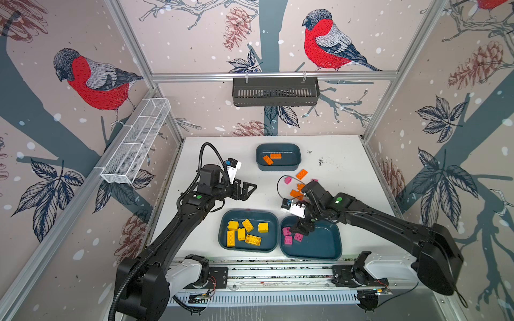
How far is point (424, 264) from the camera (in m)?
0.417
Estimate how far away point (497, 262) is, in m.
0.560
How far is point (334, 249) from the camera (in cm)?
80.3
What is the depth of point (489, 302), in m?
0.588
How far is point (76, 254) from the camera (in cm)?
59.2
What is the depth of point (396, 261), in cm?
54.1
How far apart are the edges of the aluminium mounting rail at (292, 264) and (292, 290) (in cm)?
8.3
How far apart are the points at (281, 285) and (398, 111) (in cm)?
98.5
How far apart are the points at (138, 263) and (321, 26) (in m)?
1.030
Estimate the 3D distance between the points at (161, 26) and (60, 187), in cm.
70.2
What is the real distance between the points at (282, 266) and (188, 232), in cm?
44.9
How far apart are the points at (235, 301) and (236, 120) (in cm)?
89.0
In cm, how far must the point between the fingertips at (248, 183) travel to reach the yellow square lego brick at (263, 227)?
21.2
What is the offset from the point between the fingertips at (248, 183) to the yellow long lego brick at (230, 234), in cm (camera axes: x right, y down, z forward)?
-8.0, 22.9, 4.6
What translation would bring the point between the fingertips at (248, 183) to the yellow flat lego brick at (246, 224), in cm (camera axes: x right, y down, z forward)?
-1.3, 19.2, 7.1
